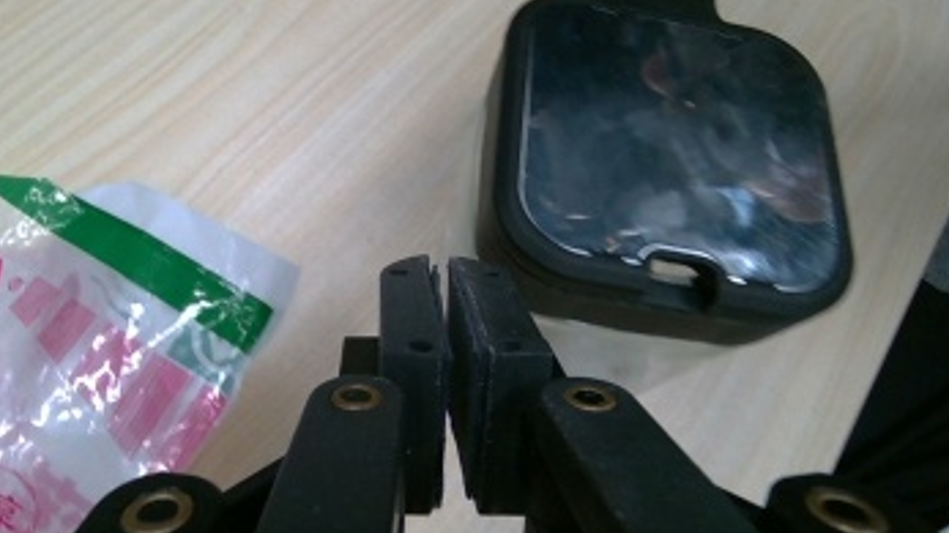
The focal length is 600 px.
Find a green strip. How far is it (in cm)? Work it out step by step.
Pixel: (146, 261)
Endpoints: (112, 265), (135, 228)
Apparent size = √((135 - 112)² + (265 - 228)²) = 44 px
Real size ≈ 1.0 cm
Distance from the camera = focal length · real size / apparent size = 600 · 1.0 / 44 = 13.6 cm
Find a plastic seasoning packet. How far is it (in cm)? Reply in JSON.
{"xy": [47, 321], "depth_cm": 13.5}
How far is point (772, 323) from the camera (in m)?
0.114
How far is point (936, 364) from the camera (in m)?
0.280
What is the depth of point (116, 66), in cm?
22.0
